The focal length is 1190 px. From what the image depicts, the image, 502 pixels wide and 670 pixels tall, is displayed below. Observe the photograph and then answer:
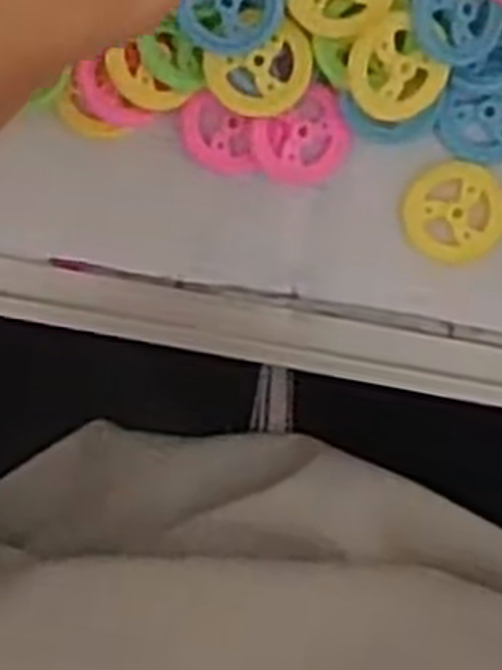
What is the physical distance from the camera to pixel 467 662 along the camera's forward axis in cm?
40.1

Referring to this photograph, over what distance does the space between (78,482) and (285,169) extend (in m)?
0.184

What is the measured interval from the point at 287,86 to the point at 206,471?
18.9 centimetres

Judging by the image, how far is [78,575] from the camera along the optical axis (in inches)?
16.36

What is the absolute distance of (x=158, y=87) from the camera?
1.079ft

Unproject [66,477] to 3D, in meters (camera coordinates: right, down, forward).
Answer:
(-0.073, 0.056, 0.476)

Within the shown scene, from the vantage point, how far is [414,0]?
31.2 cm

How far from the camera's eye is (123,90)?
12.91 inches

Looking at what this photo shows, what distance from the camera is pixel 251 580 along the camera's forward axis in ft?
1.402

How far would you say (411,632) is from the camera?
1.351 feet

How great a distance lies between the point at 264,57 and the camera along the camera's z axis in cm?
32.4

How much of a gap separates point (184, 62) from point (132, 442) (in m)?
0.194

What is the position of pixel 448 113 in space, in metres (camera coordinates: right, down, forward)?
(0.057, -0.064, 0.344)

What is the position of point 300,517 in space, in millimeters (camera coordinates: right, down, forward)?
(18, 67, 458)

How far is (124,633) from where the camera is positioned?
387 millimetres
